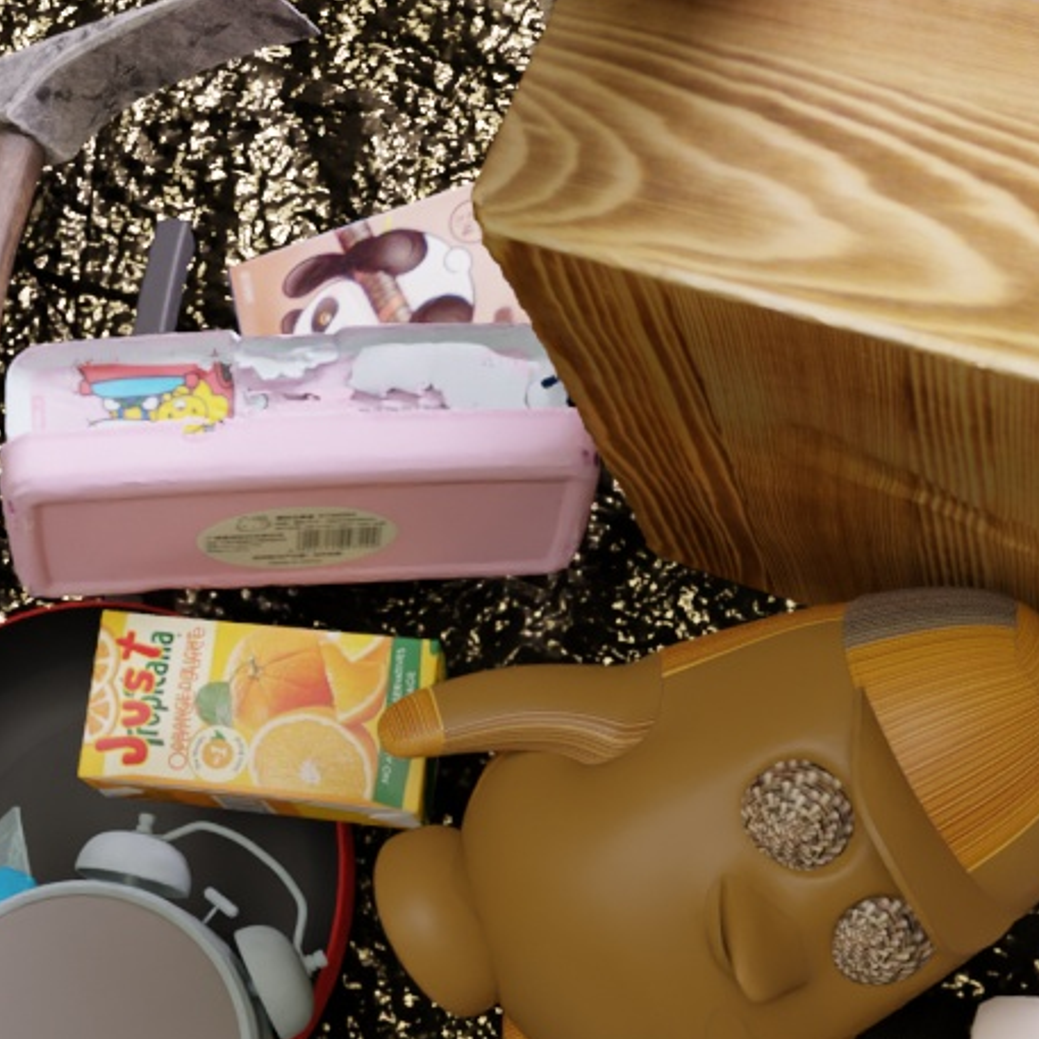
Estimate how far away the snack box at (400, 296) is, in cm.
78.9
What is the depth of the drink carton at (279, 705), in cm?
71.2
